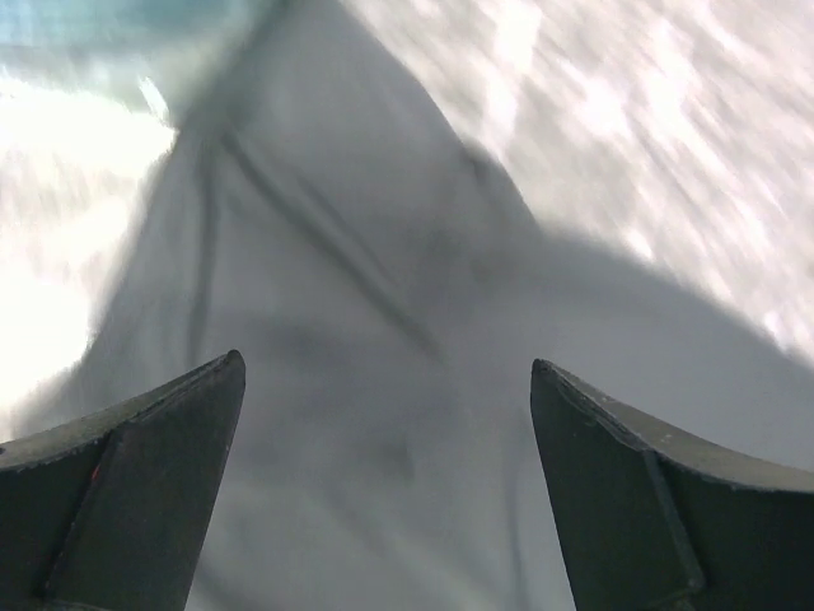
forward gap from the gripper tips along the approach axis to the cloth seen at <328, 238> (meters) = 0.09
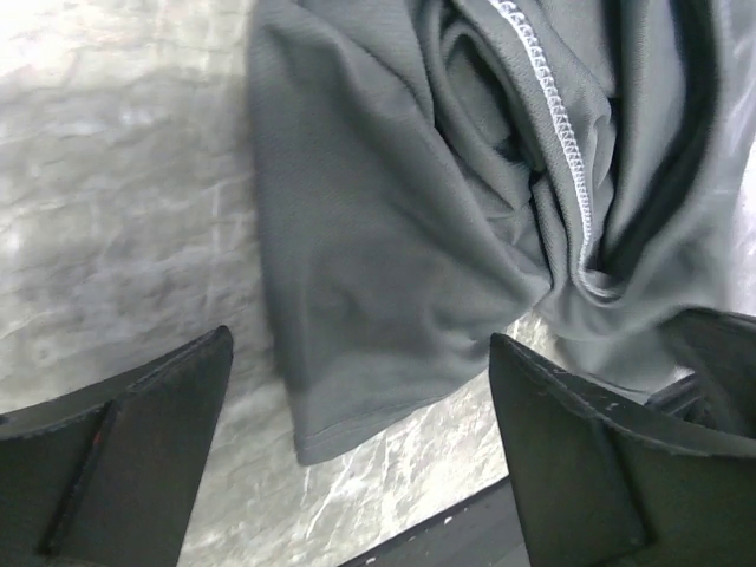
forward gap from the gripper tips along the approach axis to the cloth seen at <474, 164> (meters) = 0.04
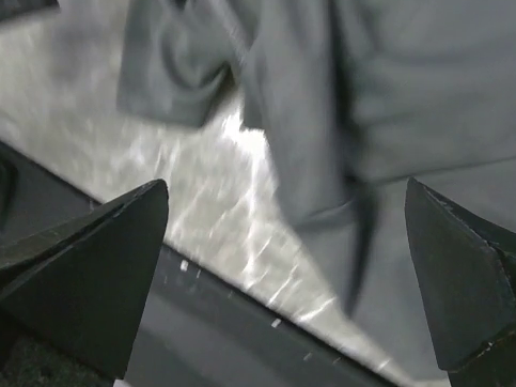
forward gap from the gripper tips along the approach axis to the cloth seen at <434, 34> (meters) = 0.09
